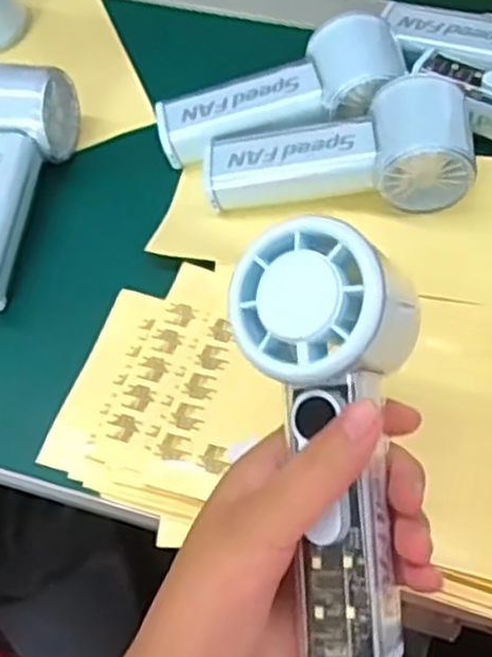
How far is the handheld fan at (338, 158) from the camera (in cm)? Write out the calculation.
Edges: (207, 148), (473, 146)
True span ≈ 15.3 cm
Apparent span = √((473 − 207)² + (148 − 146)²) = 266 px
Focal length ≈ 750 px
Distance from the camera = focal length × true span ÷ apparent span = 750 × 15.3 ÷ 266 = 43.1 cm
